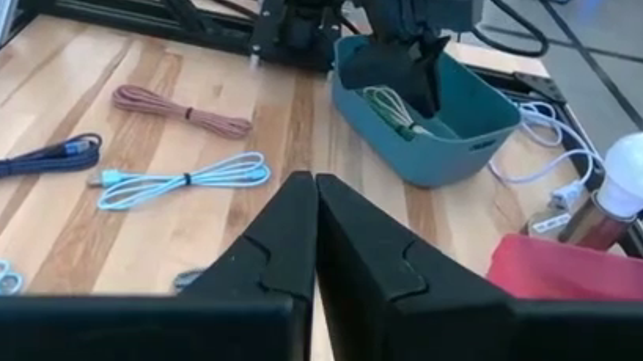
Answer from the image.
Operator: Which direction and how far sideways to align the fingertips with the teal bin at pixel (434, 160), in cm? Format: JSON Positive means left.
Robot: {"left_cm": -15.8}
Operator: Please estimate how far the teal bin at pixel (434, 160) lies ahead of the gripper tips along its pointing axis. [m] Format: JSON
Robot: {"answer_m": 0.369}
